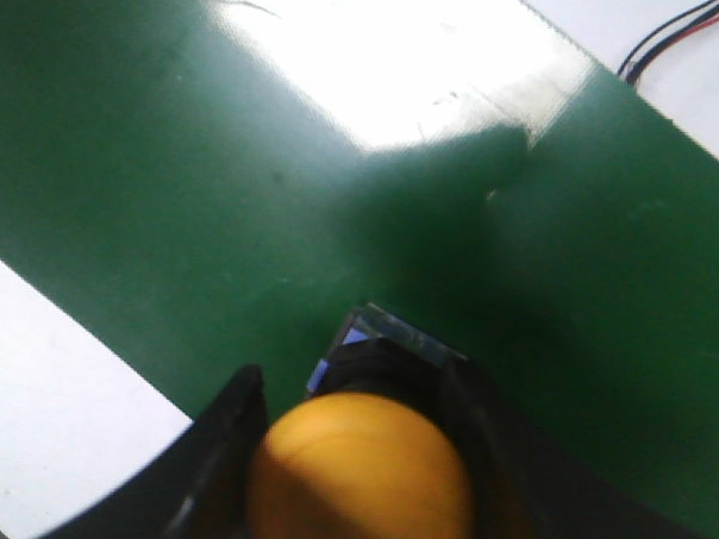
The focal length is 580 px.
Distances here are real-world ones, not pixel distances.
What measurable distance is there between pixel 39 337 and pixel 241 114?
0.16 meters

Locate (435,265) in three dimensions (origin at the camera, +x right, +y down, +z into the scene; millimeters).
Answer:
(21, -1, 161)

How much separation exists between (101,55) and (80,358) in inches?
5.73

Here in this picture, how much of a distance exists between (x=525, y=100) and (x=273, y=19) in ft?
0.23

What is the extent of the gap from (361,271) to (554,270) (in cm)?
5.2

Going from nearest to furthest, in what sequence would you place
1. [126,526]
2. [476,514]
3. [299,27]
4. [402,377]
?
[126,526] < [476,514] < [402,377] < [299,27]

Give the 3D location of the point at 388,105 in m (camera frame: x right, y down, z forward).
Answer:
(0.008, -0.044, 0.156)

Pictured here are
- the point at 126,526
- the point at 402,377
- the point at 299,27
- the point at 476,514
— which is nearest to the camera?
the point at 126,526

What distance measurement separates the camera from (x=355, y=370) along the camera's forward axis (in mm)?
118

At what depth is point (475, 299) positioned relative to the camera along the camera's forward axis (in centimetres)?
16.1

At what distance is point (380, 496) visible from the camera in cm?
8.3

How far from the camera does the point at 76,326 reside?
0.839 ft

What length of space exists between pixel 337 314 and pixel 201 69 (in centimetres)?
7.8

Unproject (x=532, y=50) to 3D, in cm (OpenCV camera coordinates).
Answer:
(4.4, -5.6, 14.9)

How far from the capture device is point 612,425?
16.2cm

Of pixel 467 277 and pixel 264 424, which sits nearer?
pixel 264 424

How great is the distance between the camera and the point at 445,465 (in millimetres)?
89

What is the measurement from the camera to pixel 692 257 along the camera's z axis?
0.15 meters

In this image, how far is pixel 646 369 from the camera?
0.521 feet

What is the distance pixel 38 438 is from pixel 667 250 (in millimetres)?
262

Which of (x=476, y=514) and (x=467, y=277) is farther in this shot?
(x=467, y=277)

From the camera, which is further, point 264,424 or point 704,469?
point 704,469

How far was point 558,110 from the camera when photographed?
0.15 metres
